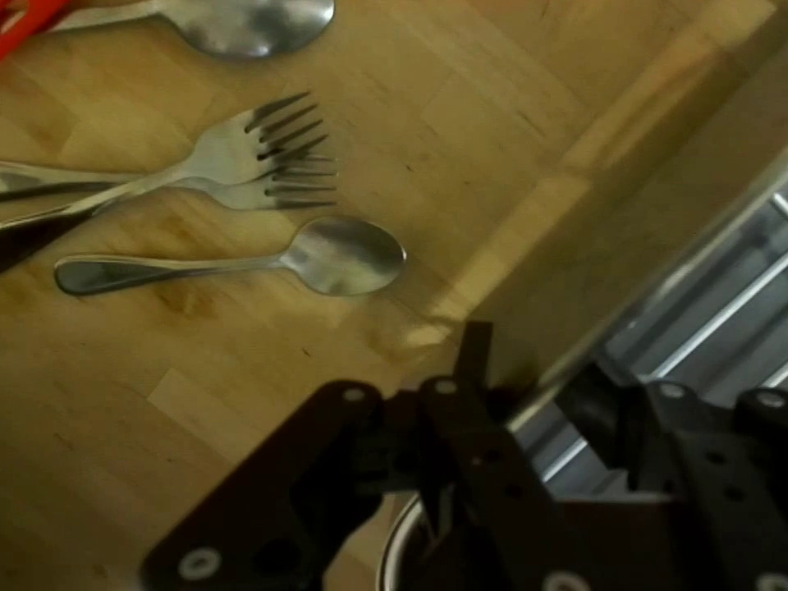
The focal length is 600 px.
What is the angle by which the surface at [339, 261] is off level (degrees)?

12°.

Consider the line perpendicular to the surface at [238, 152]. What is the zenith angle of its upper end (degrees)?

3°.

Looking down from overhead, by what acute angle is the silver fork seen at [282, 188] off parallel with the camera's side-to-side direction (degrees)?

2°.

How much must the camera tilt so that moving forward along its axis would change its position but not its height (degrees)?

74°.

